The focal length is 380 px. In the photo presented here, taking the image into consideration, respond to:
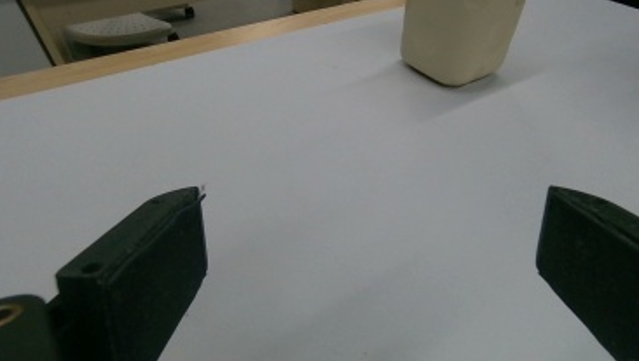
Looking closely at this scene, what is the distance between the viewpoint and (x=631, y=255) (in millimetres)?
66

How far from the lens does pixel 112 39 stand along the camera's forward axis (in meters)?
1.639

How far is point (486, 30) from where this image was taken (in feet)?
1.010

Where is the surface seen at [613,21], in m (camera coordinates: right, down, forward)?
(0.373, -0.202, 0.465)

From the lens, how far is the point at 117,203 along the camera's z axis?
9.64 inches

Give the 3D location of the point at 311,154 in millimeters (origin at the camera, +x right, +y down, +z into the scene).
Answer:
(-6, -19, 279)

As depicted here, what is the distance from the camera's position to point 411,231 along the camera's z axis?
22.6cm

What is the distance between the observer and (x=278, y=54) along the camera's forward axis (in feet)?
1.304

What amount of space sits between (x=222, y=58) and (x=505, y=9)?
26.8 cm

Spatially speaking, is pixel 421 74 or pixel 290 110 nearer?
pixel 290 110

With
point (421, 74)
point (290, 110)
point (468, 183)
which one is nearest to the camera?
point (468, 183)

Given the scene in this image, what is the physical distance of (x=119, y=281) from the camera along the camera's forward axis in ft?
0.207

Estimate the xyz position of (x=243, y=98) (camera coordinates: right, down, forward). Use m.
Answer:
(-0.067, -0.072, 0.335)

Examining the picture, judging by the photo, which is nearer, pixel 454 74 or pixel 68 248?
pixel 68 248

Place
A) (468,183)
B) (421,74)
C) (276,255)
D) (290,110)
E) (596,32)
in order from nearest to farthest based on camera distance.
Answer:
(276,255) → (468,183) → (290,110) → (421,74) → (596,32)

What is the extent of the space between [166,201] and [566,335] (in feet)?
0.633

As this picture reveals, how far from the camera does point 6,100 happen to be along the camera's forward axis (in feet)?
1.094

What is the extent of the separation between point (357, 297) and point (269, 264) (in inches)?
2.02

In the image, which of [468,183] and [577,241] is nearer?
[577,241]

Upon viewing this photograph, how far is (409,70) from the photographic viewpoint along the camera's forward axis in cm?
37.1

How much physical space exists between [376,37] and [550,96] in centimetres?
19.3

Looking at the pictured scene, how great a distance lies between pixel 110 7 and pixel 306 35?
1116 millimetres

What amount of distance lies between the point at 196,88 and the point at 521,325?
311 millimetres
